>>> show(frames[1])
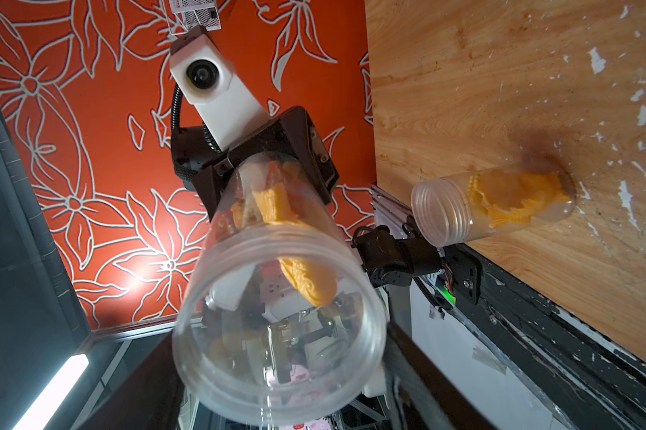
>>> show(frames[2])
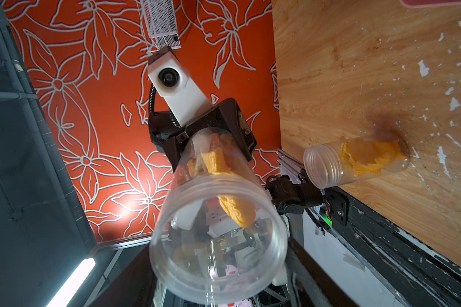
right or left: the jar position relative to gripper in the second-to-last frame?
right

